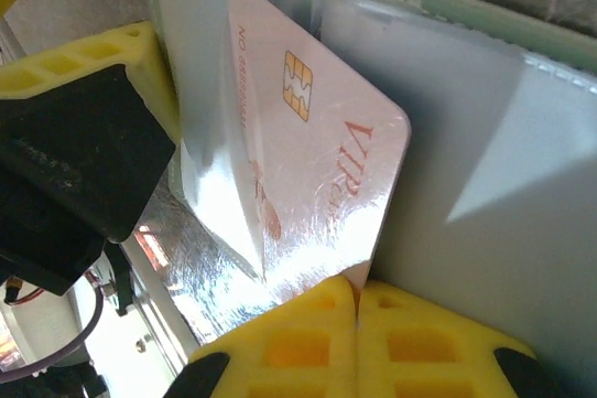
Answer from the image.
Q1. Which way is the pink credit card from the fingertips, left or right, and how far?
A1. 6 mm left

